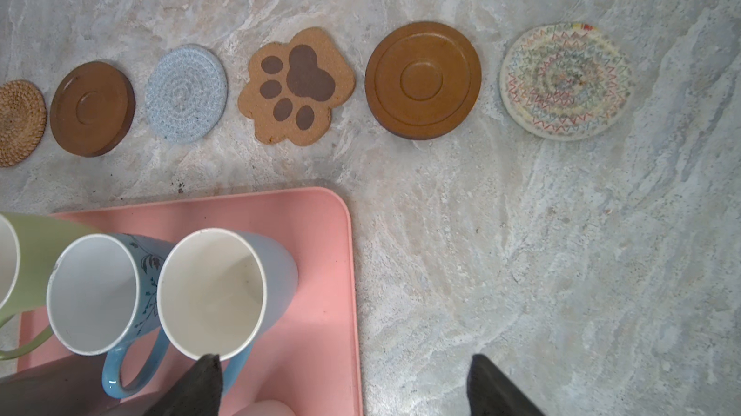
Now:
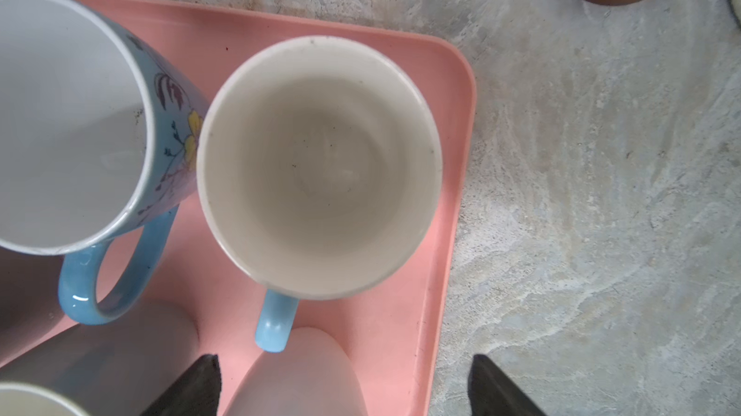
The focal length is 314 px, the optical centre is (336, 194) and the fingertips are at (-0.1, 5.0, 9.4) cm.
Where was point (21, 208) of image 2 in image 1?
[88, 332]
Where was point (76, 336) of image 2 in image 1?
[115, 411]
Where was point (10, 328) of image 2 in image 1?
[83, 414]
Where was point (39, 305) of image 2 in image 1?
[100, 398]
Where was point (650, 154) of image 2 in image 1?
[493, 227]
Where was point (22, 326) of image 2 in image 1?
[90, 414]
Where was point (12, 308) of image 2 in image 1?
[85, 400]
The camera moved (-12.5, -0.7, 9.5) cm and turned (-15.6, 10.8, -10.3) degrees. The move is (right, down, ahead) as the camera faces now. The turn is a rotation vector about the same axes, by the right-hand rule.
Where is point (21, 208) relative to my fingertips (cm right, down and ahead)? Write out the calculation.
Match in image 1: (88, 332)
Lens distortion: small
Without the rotation = (88, 332) rotated by (15.6, -10.8, 10.3) degrees = (-21, 199)
Disparity in x = -21 - 21 = -42 px
Pixels from centre = -21 - 336 = -357 px
Depth = (focal length * move right - pixels from centre * move ahead) / disparity = (314 * (-12.5) - (-357) * 9.5) / (-42) = (-3925 - (-3391.5)) / (-42) = -533.5 / (-42) = 12.7 cm
Right of the camera = (x - centre x) * depth / focal length = (21 - 336) * 12.7 / 314 = -12.7 cm
Down from the camera = (y - centre y) * depth / focal length = (208 - 194) * 12.7 / 314 = 0.6 cm
Offset = (right, down, depth) - fingertips = (-12.7, 0.6, 12.7) - (-0.1, 5.0, 9.4) = (-12.6, -4.4, 3.3) cm
Would closing now pinch that exact spot? no
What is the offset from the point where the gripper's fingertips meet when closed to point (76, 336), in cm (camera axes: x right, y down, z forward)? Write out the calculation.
Match in image 1: (115, 411)
Lens distortion: small
Without the rotation = (115, 411) rotated by (15.6, -10.8, 10.3) degrees = (20, 280)
Disparity in x = 20 - 76 = -56 px
Pixels from centre = 20 - 336 = -316 px
Depth = (focal length * move right - pixels from centre * move ahead) / disparity = (314 * (-12.5) - (-316) * 9.5) / (-56) = (-3925 - (-3002)) / (-56) = -923 / (-56) = 16.5 cm
Right of the camera ~ -13.7 cm
Down from the camera ~ 6.9 cm
Offset = (right, down, depth) - fingertips = (-13.7, 6.9, 16.5) - (-0.1, 5.0, 9.4) = (-13.6, 1.9, 7.1) cm
Would closing now pinch that exact spot? no
